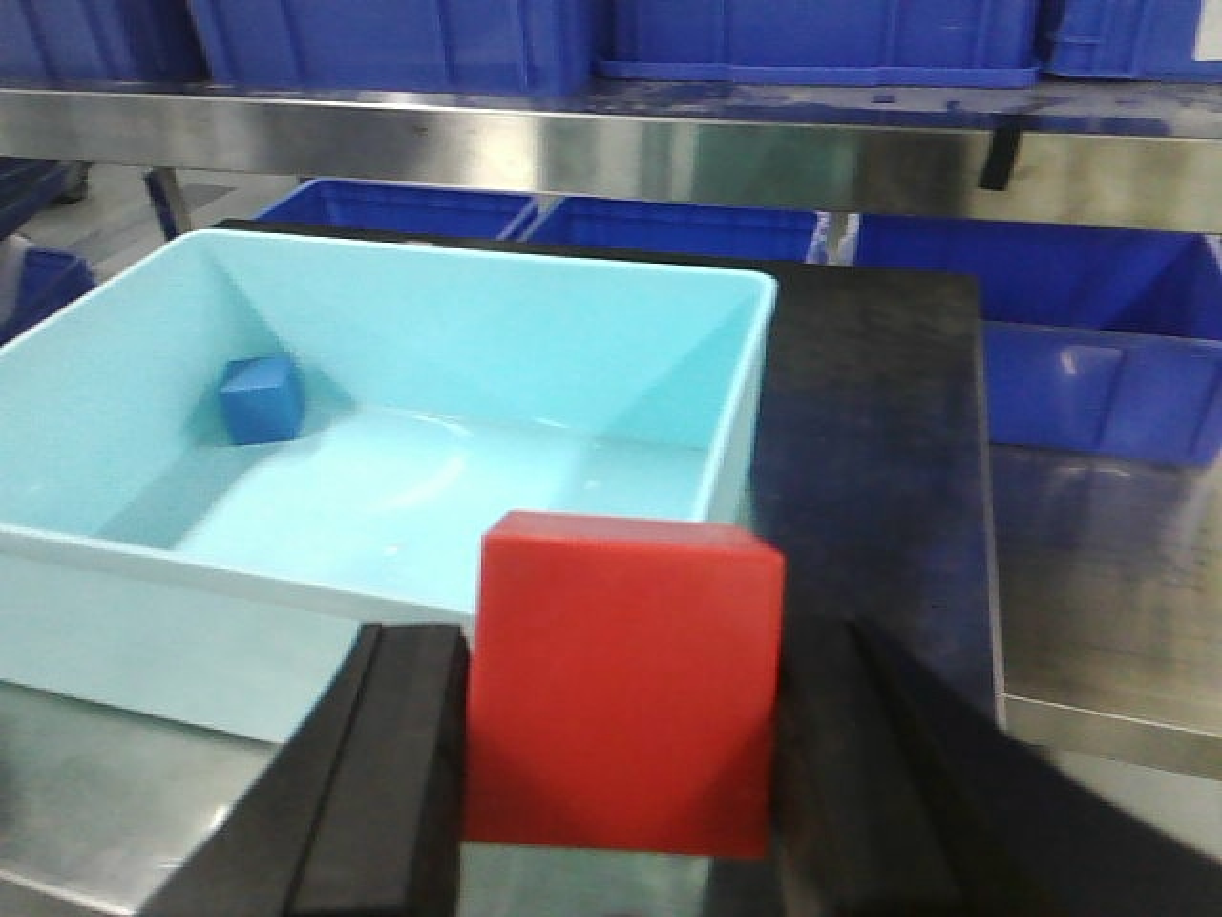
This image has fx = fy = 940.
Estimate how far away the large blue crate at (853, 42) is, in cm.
71.6
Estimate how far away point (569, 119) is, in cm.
64.5
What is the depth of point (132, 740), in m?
0.36
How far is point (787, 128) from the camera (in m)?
0.60
